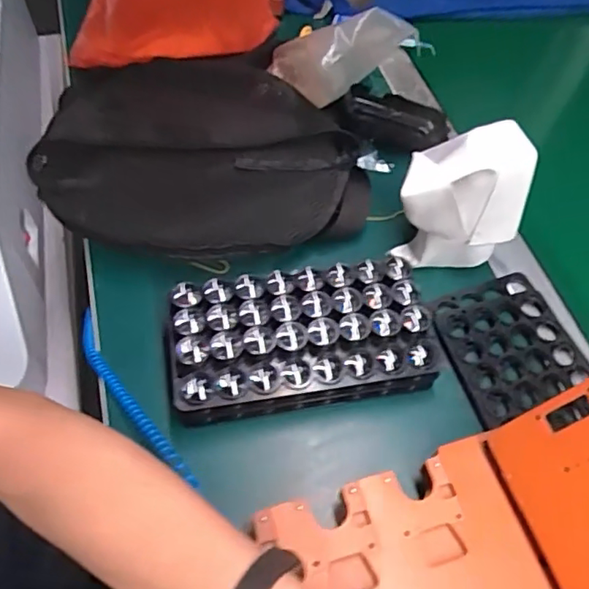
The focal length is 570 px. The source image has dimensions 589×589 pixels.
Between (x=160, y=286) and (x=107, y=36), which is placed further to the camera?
(x=107, y=36)

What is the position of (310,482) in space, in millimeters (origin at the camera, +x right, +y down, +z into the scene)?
(12, 134, 404)

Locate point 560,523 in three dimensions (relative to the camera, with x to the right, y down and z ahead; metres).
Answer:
(0.159, 0.137, 0.338)

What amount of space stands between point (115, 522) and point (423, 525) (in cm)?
18.7

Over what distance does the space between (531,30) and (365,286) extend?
1.793 feet

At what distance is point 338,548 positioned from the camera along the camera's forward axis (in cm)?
35.1

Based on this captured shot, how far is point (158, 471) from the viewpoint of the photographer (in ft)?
1.075

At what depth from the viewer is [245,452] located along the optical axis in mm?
416

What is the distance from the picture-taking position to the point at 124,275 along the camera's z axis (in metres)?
0.470

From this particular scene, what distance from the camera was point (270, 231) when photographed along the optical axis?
490 millimetres

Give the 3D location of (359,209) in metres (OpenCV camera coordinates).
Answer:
(0.060, -0.079, 0.531)

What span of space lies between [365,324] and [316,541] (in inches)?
5.99

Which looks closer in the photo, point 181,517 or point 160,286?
point 181,517

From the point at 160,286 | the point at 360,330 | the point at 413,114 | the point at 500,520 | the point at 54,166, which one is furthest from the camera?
the point at 413,114

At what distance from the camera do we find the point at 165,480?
32.3 cm

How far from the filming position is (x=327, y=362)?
41.7cm

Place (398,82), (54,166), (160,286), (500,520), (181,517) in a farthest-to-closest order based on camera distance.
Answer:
(398,82), (54,166), (160,286), (500,520), (181,517)

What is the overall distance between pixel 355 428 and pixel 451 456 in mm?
78

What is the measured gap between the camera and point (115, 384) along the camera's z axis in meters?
0.428

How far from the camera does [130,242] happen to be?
1.527 ft

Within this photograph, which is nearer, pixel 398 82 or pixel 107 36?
pixel 107 36

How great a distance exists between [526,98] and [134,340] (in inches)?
28.09

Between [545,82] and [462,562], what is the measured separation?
0.736 m
